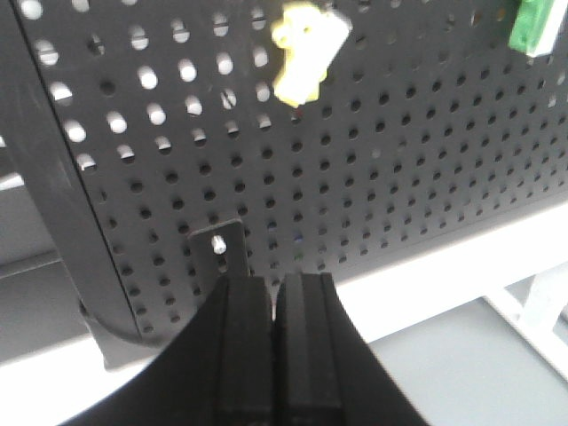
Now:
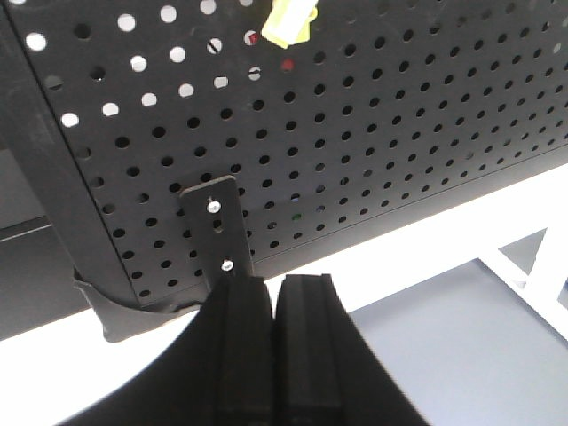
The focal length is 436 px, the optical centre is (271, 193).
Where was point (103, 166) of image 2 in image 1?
[117, 209]
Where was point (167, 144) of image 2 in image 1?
[178, 188]
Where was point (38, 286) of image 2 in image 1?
[43, 317]
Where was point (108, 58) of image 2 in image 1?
[130, 112]
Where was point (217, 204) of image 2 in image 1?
[223, 245]
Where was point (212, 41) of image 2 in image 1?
[228, 98]
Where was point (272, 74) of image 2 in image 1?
[281, 126]
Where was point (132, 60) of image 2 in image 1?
[152, 114]
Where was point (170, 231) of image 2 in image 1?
[177, 269]
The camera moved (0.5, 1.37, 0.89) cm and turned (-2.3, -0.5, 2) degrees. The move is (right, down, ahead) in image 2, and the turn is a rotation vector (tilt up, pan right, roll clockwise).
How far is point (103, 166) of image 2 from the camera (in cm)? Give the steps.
In image 1: (117, 209)
Lens distortion: small
Corrected for the turn = (117, 209) rotated by (2.3, 0.5, -2) degrees = (122, 197)
Shift in y = 197 - 166 = 31 px
Pixels from centre = 197 - 193 = 4 px
Depth = (focal length * move down - pixels from centre * move ahead) / shift = (436 * 1.37 - 4 * 0.89) / 31 = (597.32 - 3.56) / 31 = 593.76 / 31 = 19.2 cm
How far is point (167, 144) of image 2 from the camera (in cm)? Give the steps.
In image 1: (178, 188)
Lens distortion: small
Corrected for the turn = (178, 188) rotated by (2.3, 0.5, -2) degrees = (181, 174)
Shift in y = 174 - 144 = 30 px
Pixels from centre = 174 - 193 = -19 px
Depth = (focal length * move down - pixels from centre * move ahead) / shift = (436 * 1.37 - (-19) * 0.89) / 30 = (597.32 - (-16.91)) / 30 = 614.23 / 30 = 20.5 cm
